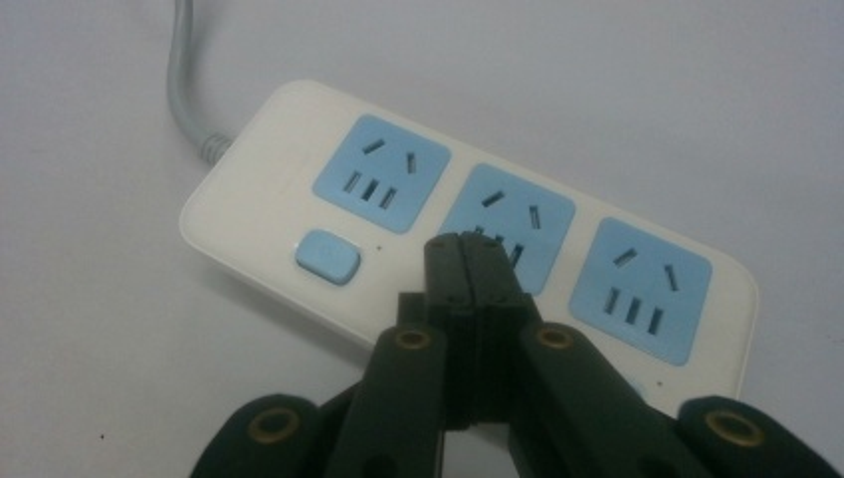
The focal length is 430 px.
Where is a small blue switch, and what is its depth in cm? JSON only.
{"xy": [327, 253], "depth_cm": 12.5}
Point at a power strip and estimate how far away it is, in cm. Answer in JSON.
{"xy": [339, 184], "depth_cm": 13.4}
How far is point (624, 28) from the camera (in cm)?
19.7
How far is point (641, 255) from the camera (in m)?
0.124
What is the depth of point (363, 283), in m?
0.123
